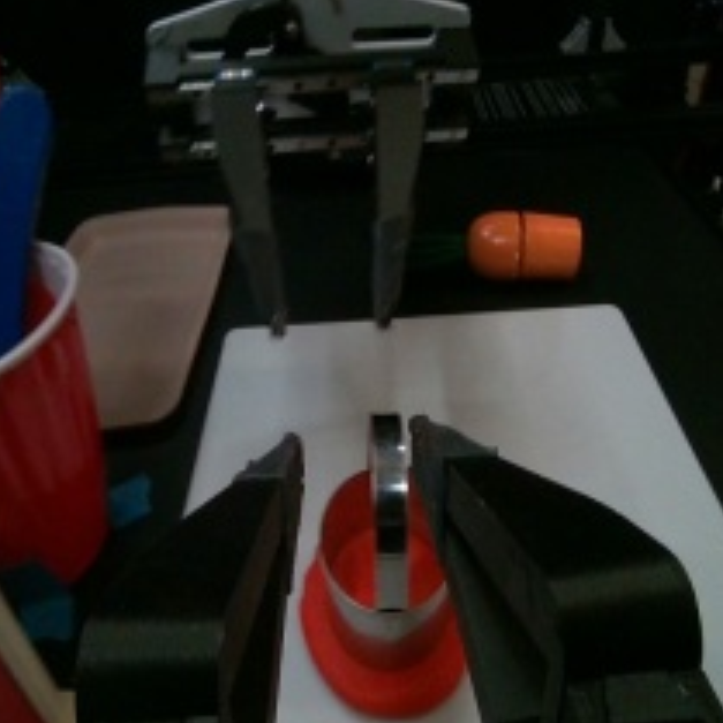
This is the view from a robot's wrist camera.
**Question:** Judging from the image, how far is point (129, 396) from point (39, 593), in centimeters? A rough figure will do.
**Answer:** 11 centimeters

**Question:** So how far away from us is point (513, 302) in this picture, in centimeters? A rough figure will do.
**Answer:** 37 centimeters

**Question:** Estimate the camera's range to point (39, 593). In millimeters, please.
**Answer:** 244 millimeters

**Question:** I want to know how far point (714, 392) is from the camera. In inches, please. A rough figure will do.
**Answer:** 12 inches

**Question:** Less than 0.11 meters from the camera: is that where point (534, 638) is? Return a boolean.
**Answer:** true

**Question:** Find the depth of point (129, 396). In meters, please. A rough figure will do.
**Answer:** 0.33 meters

